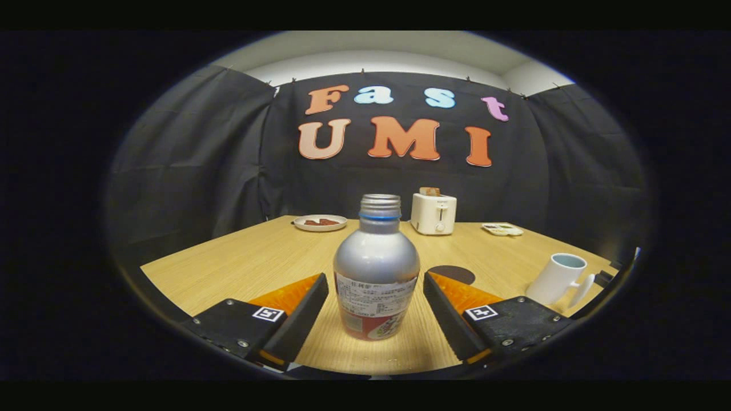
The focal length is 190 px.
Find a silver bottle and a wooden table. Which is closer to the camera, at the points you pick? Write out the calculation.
Silver bottle: pixel (377, 268), depth ≈ 11.9 cm
Wooden table: pixel (228, 268), depth ≈ 26.7 cm
Comparison: 11.9 < 26.7
Closer to the camera: silver bottle
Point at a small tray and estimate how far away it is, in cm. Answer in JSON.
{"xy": [502, 229], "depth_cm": 55.4}
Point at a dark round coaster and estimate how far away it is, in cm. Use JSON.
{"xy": [454, 273], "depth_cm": 29.7}
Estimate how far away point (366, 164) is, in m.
0.834
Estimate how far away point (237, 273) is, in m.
0.258
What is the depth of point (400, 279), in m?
0.122
